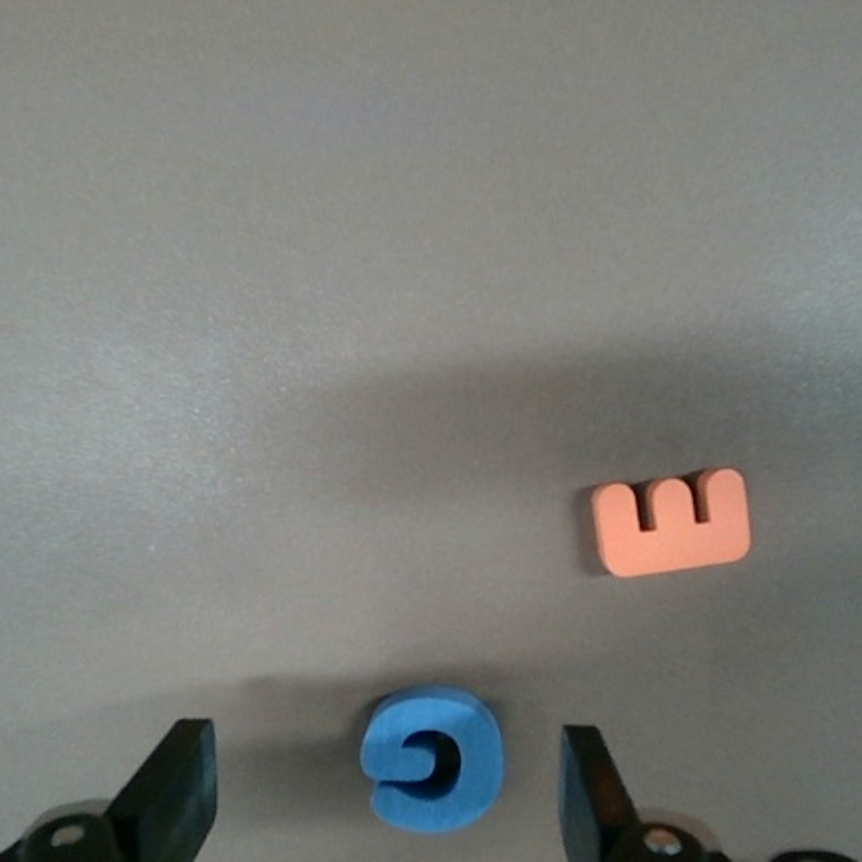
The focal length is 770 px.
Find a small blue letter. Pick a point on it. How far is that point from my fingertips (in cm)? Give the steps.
Where the fingertips would meet: pixel (386, 776), depth: about 16.4 cm
Small blue letter: pixel (431, 755), depth: about 17.2 cm
Ahead = object depth - fingertip depth = 17.2 - 16.4 = 0.8 cm
Right of the fingertips: about 1.0 cm
Down from the fingertips: about -0.2 cm
Total distance = sqrt(ahead^2 + right^2 + down^2) = sqrt(0.8^2 + 1.0^2 + (-0.2)^2) = 1.3 cm
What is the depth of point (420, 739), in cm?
17.6
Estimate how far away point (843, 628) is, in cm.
17.5
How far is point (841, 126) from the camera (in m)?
0.166
